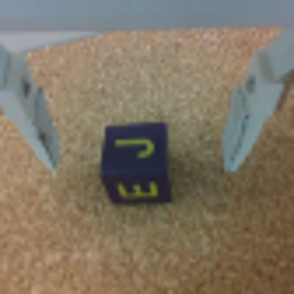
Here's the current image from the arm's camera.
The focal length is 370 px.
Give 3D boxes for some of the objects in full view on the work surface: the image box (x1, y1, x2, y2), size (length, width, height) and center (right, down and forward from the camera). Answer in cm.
- dark purple letter cube: [102, 122, 172, 203]; [3.6, 3.4, 3.5]; [-0.4, 1.1, 21.1] cm

